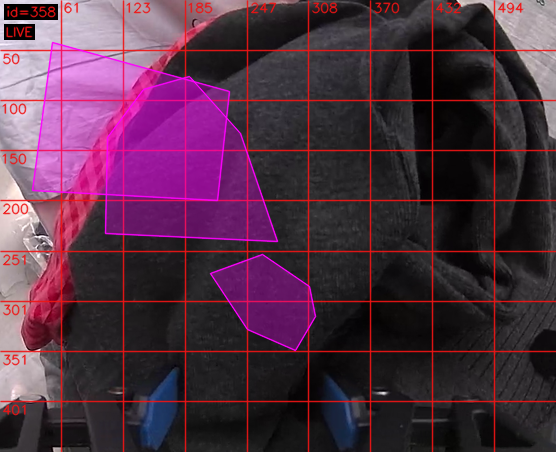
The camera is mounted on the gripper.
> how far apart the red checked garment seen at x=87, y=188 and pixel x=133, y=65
Roughly 175 millimetres.
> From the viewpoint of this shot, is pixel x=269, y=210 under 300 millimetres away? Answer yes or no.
yes
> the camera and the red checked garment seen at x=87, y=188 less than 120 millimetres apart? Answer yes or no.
no
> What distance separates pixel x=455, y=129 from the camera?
The depth is 138 millimetres.
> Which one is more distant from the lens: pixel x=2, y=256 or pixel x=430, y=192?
Looks like pixel x=2, y=256.
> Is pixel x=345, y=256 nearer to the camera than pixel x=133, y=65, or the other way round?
It's pixel x=345, y=256.
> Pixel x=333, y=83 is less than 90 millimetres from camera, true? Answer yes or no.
no
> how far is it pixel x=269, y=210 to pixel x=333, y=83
It's about 52 millimetres.
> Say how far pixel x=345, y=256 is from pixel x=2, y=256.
My estimate is 436 millimetres.
